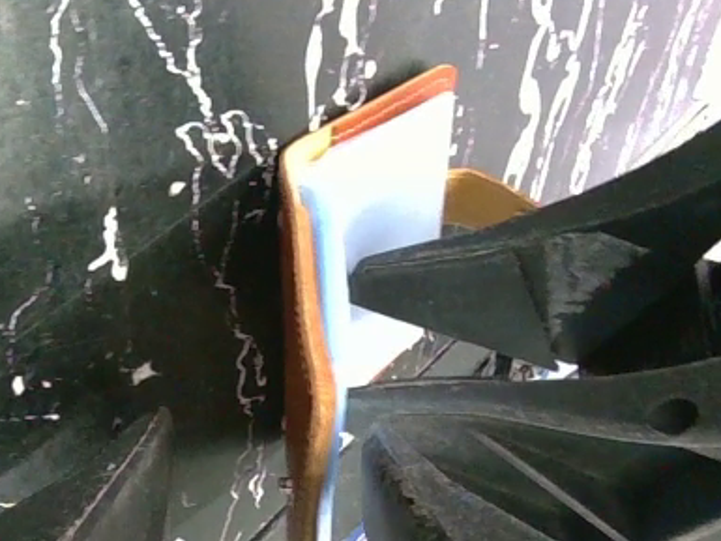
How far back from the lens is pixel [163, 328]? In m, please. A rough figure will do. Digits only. 0.16
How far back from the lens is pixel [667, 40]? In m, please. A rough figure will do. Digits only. 0.49
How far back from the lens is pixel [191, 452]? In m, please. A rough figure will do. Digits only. 0.19
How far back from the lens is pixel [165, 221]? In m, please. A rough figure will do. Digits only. 0.15
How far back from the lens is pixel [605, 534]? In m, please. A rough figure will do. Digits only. 0.18
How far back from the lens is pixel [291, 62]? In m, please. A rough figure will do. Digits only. 0.17
